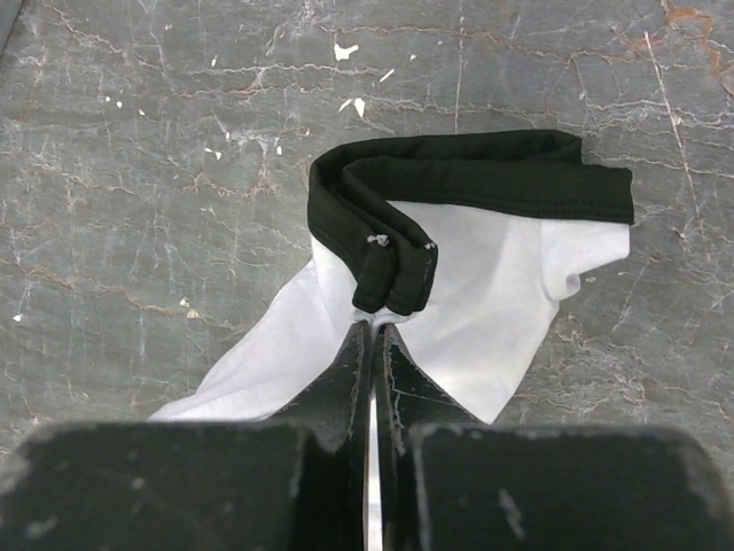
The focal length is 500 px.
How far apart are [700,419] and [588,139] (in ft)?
0.40

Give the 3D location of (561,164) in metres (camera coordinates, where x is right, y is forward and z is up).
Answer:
(0.074, 0.187, 0.042)

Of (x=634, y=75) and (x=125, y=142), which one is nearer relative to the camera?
(x=634, y=75)

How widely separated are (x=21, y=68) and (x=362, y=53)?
18.5 cm

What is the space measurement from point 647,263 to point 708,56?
80 millimetres

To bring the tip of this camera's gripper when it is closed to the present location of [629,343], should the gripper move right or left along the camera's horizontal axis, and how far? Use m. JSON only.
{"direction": "right", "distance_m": 0.104}

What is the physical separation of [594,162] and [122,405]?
10.15 inches

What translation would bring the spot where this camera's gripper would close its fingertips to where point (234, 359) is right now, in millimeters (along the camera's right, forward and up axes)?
(-64, 84, -22)

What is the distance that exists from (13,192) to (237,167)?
13.5 centimetres

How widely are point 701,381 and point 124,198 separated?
275 mm

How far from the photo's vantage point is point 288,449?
1.34 inches

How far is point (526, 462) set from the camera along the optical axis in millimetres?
32

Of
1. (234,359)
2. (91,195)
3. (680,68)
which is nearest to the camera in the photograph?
(680,68)

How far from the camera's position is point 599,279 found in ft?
0.65

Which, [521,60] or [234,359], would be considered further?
[234,359]

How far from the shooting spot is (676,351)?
0.19m

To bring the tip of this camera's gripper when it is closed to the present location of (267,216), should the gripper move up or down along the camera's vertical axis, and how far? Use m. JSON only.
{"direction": "up", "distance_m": 0.045}

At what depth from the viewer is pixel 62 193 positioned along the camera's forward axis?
262mm

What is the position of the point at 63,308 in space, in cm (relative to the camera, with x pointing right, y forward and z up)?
(-16.2, 26.8, -1.8)

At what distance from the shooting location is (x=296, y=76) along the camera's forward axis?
0.22m

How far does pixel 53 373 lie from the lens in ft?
0.90

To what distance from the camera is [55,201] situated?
0.26 metres

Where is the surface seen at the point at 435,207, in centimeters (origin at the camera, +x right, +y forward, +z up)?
(2.8, 20.3, 2.8)

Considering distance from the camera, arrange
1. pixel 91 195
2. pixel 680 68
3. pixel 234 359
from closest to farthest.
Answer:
pixel 680 68 → pixel 234 359 → pixel 91 195

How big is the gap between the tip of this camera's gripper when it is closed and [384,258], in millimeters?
24

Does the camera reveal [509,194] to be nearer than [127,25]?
Yes

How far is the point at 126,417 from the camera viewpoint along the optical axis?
0.26m
